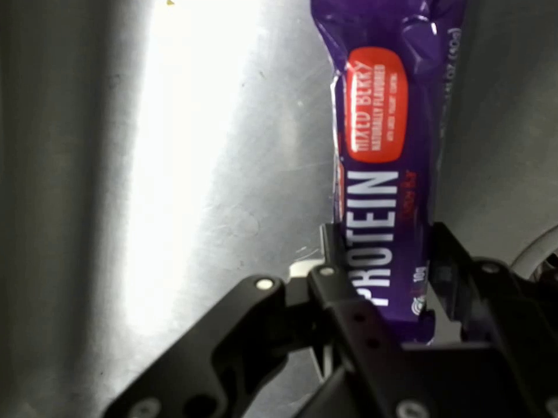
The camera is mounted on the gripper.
Can you tell how far the basin wall seen at <47, 202> is from the camera?
(1) 0.08 m
(2) 0.30 m
(3) 0.12 m
(4) 0.19 m
4
Could you tell me how far apart the bar seen at <378, 175> and the spot at <238, 379> really are?
(1) 0.01 m
(2) 0.03 m
(3) 0.08 m
(4) 0.04 m
3
The spot at <238, 379> and the bar seen at <378, 175>: which one is nearer to the camera?
(1) the bar seen at <378, 175>
(2) the spot at <238, 379>
2
Let me know the depth of the spot at <206, 373>.
(1) 0.06 m
(2) 0.04 m
(3) 0.09 m
(4) 0.03 m
3
Need the farther of the spot at <221, 253> and the spot at <525, 325> from the camera.
(1) the spot at <525, 325>
(2) the spot at <221, 253>
2
